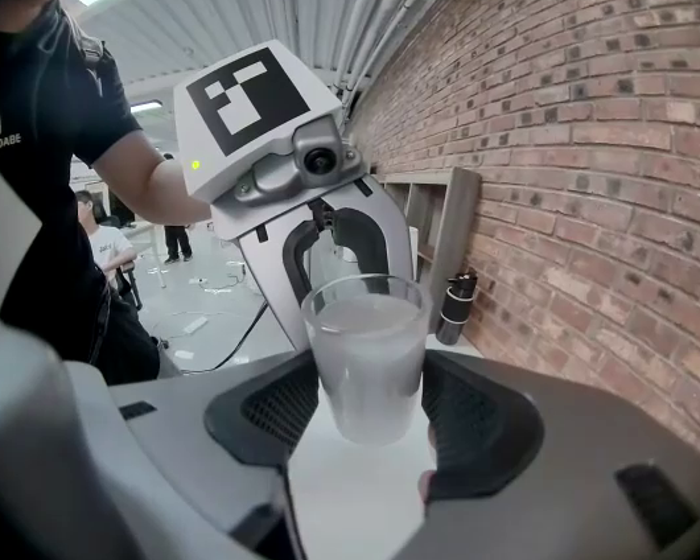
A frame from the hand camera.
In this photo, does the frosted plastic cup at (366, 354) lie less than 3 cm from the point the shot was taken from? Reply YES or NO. NO
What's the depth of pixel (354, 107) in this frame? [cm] 255.2 cm.
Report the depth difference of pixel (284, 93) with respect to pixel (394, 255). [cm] -4.8 cm, approximately.
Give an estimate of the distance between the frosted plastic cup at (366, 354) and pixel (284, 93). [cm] It comes to 12.9 cm.
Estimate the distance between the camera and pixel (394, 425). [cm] It's 9.0 cm away.
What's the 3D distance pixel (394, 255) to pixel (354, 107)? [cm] 368.5 cm or so.
